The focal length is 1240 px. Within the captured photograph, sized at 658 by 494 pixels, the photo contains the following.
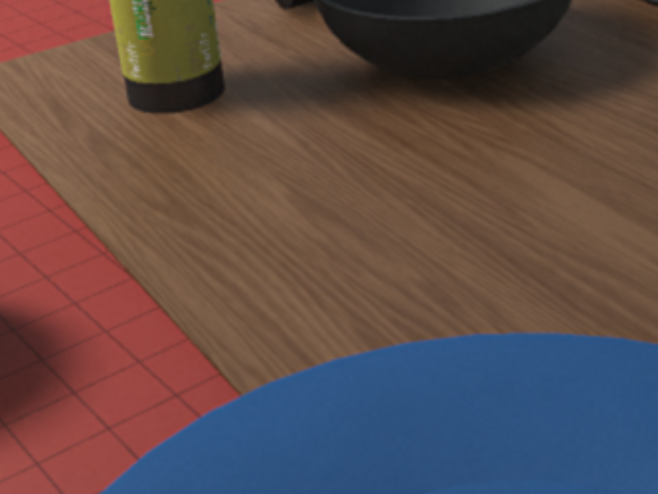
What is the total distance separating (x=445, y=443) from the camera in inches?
13.01

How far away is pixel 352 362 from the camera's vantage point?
354 millimetres

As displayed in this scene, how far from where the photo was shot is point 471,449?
32.9 cm

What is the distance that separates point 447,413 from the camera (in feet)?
1.106

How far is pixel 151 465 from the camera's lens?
32.3 cm

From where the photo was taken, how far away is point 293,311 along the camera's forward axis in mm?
406
